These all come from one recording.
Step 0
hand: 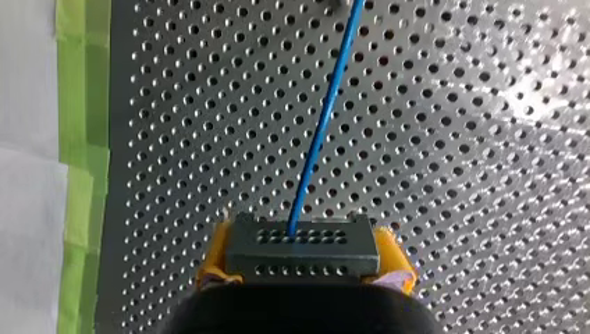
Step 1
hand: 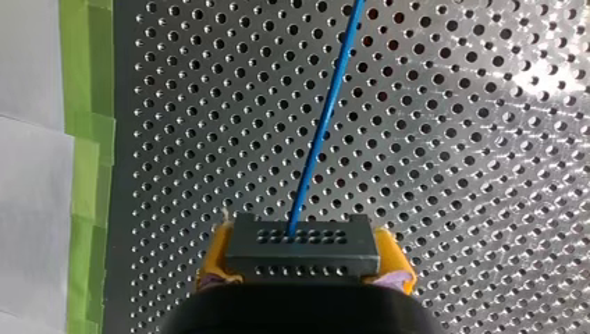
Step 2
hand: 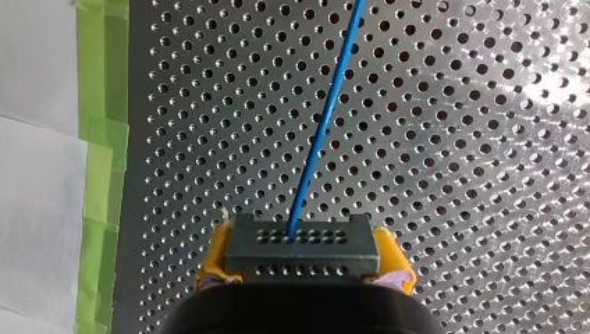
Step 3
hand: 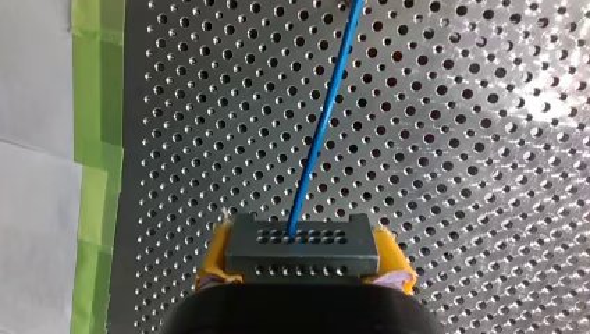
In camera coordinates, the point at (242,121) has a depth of fifteen inches.
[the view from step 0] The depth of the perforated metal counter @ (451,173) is fourteen inches.
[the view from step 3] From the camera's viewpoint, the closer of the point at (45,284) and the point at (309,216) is the point at (309,216).
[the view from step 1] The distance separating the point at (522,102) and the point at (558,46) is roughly two inches.
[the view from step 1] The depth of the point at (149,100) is fifteen inches.
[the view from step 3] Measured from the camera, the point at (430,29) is thirteen inches away.
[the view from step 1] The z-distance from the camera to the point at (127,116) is fifteen inches.
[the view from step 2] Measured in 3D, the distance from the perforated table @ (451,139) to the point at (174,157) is ten inches.
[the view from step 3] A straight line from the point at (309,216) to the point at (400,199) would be three inches long.
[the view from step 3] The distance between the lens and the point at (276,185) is fifteen inches.
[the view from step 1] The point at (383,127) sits fourteen inches from the camera.
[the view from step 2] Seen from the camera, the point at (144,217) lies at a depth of sixteen inches.
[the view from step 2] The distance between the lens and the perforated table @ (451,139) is fourteen inches.
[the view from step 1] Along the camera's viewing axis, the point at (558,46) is twelve inches out.
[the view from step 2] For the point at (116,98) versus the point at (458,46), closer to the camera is the point at (458,46).
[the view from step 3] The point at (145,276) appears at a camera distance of seventeen inches.
